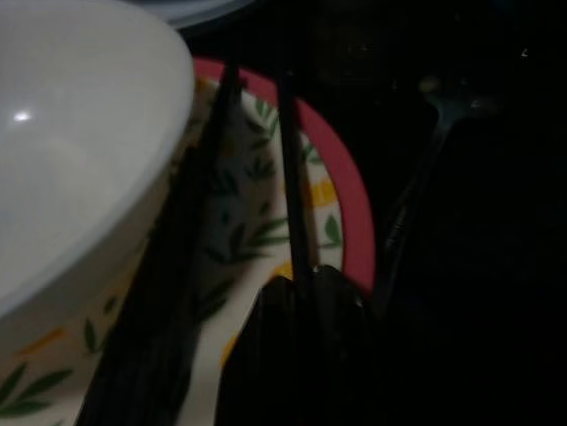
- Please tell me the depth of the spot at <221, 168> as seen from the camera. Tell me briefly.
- From the viewpoint of this photo, the spot at <221, 168> is 5.6 in away.
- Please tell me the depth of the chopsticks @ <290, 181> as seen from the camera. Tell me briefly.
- From the viewpoint of this photo, the chopsticks @ <290, 181> is 5.4 in away.
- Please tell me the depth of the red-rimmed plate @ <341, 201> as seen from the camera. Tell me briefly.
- From the viewpoint of this photo, the red-rimmed plate @ <341, 201> is 5.2 in away.
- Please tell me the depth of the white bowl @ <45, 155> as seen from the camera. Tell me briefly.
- From the viewpoint of this photo, the white bowl @ <45, 155> is 6.6 in away.
